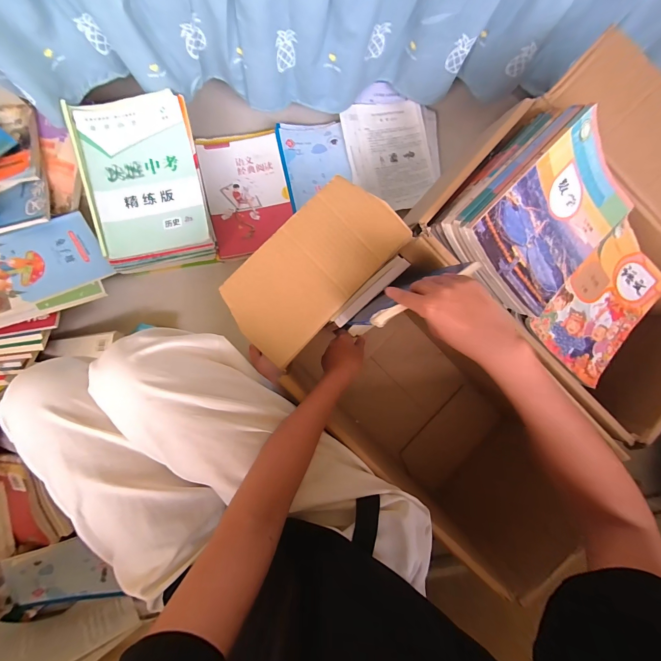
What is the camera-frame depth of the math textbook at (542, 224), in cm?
45.9
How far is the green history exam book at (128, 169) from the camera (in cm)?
58.5
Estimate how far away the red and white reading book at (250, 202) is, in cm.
69.4
